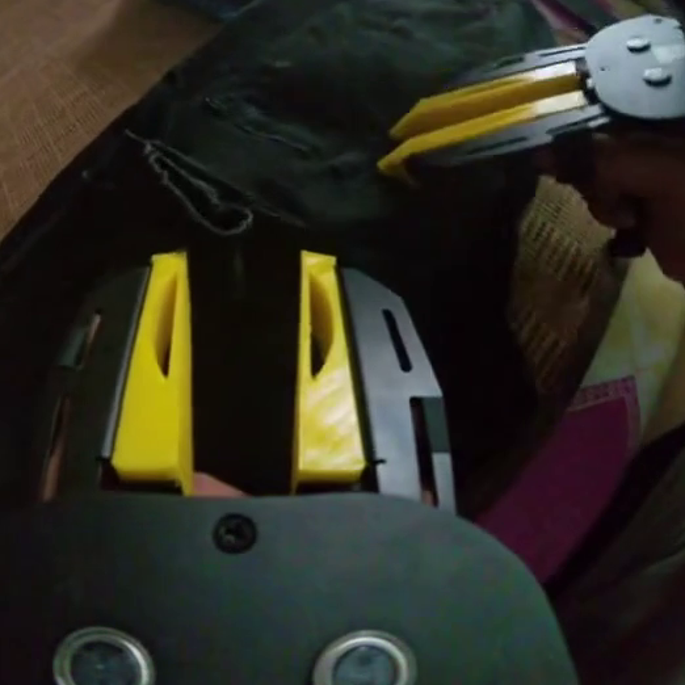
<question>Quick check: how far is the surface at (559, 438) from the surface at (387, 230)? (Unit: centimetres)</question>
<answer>15.6 cm</answer>
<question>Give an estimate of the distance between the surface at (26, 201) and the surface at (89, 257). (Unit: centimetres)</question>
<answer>12.5 cm</answer>
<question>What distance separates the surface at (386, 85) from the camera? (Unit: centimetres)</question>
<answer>22.9 cm</answer>
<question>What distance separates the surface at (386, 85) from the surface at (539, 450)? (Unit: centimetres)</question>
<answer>25.7 cm</answer>
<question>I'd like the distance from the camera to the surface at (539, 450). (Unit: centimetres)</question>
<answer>19.8 cm</answer>
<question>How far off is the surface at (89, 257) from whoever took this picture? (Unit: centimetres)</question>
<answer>19.5 cm</answer>
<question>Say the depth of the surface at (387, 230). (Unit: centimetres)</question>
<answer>20.5 cm</answer>
